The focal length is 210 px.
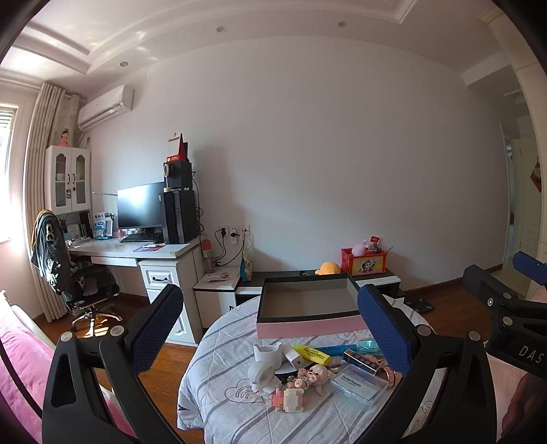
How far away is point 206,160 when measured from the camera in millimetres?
1637

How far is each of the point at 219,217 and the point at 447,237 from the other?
2244 mm

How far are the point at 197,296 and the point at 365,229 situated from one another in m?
1.422

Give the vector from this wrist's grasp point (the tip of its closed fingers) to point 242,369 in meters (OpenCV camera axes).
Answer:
(-0.050, 0.250, 0.212)

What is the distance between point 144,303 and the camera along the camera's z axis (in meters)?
1.821

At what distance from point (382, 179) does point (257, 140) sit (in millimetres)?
1091

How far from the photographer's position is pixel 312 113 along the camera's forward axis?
154.6 cm

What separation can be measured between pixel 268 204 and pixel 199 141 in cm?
79.4

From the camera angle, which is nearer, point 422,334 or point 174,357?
point 422,334

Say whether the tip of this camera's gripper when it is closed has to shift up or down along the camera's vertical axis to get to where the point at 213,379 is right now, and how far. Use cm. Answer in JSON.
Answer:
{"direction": "down", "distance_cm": 25.8}

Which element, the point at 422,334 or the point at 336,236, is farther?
the point at 336,236

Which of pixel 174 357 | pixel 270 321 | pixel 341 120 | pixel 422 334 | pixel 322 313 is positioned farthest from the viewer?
pixel 341 120

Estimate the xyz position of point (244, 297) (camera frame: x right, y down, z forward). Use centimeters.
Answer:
(-16.1, 49.9, 137.4)

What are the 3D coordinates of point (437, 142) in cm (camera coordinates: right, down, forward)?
(168.6, -82.2, 148.1)

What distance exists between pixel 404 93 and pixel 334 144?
1045 millimetres

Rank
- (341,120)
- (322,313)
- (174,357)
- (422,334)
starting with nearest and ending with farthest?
1. (422,334)
2. (322,313)
3. (174,357)
4. (341,120)

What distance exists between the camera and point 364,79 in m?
1.462

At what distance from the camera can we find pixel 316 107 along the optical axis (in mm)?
1537

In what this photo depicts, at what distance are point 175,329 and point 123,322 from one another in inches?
28.29

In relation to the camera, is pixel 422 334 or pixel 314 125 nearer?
pixel 422 334

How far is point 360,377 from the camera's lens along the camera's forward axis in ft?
0.849

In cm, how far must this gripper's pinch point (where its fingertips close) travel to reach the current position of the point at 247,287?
139.9

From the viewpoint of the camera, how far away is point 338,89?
1499mm

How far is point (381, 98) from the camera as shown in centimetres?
147.8

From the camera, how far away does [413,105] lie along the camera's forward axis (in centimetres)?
145.3

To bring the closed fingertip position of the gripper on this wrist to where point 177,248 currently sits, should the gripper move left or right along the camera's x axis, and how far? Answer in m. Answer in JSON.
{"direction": "left", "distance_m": 0.584}

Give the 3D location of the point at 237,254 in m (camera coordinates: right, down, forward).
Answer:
(-0.256, 0.241, 1.694)
